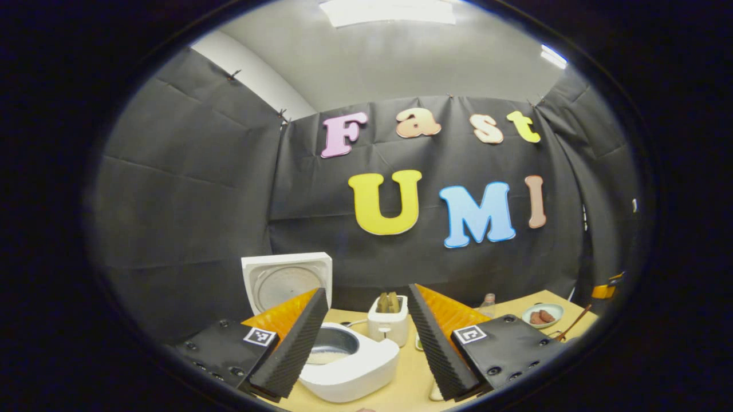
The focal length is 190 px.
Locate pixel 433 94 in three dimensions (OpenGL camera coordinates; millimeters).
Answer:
(990, 1946, -2121)

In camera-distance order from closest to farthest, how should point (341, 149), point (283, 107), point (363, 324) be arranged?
point (363, 324) < point (341, 149) < point (283, 107)

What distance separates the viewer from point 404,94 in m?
2.247

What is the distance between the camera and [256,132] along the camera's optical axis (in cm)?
90.3

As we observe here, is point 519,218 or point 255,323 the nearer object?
point 255,323

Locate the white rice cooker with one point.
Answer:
(358, 372)

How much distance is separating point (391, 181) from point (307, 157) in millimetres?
538

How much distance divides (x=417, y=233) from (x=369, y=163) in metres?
0.465

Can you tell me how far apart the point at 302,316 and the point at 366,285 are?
78.8 centimetres

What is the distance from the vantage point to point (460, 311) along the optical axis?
0.298 ft

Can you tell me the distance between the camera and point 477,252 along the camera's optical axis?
714 millimetres

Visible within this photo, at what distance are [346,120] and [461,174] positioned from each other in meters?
0.780

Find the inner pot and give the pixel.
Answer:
[328,348]

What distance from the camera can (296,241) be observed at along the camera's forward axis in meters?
0.909

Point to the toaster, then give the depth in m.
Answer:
(389,320), 0.441 m

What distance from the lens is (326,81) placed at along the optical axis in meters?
2.049

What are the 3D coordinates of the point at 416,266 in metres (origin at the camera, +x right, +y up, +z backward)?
(0.221, -0.300, -0.773)

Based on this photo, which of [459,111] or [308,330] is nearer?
[308,330]

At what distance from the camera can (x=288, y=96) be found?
6.631 feet

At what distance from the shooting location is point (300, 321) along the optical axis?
0.291 ft
